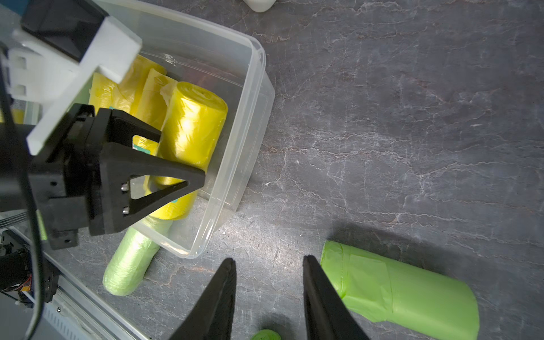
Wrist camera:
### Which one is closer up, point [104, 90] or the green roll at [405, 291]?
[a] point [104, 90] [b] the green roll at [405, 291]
[b]

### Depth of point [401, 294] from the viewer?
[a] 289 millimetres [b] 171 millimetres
[b]

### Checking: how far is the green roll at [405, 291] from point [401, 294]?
5 millimetres.

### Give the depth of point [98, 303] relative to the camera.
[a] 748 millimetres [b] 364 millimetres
[b]

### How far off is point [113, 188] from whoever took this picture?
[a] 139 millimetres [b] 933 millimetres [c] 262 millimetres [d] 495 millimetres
[a]

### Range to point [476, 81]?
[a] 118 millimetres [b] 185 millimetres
[b]

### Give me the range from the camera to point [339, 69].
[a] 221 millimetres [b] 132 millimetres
[a]

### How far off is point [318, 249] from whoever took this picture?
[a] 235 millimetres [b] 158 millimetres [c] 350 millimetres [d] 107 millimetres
[a]

